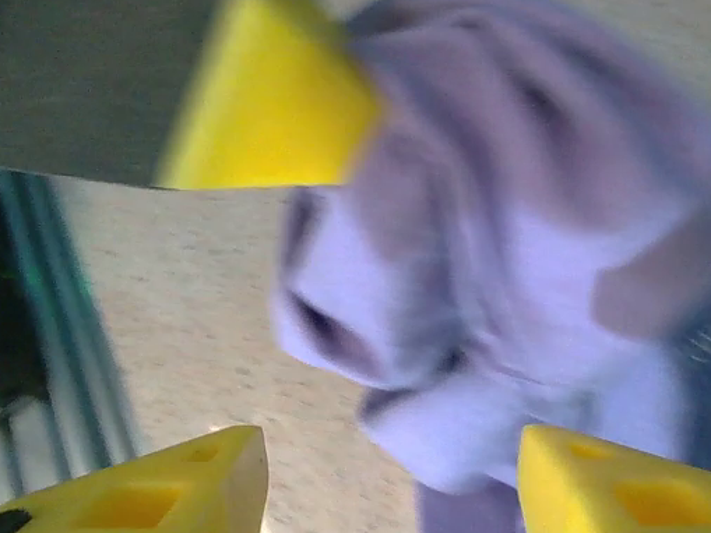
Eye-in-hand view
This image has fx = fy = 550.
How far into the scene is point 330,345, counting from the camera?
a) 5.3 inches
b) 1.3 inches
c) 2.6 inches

a

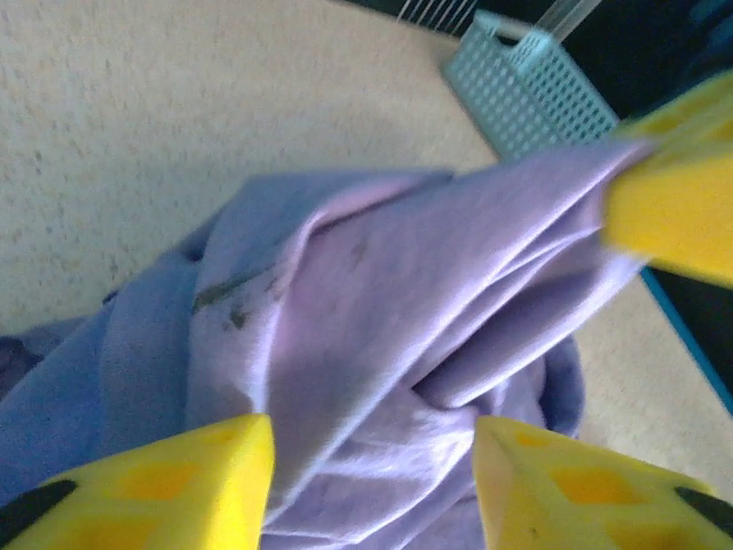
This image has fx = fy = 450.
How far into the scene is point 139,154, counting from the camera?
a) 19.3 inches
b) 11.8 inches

b

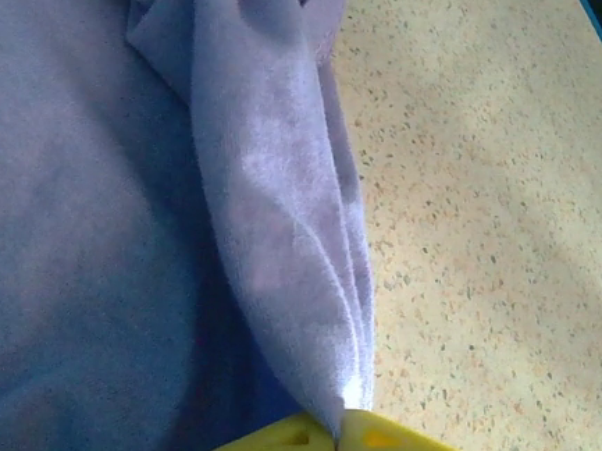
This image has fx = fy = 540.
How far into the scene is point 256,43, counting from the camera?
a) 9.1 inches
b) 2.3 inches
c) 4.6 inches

c

